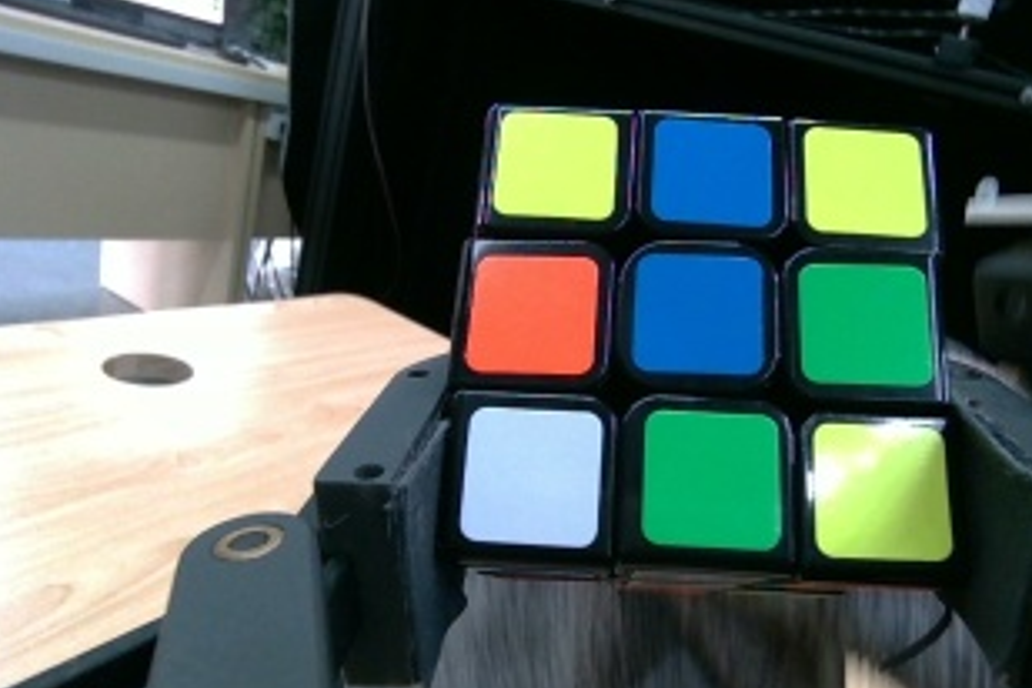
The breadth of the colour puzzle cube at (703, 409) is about 6 cm.
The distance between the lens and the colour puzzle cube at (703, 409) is 9 cm.
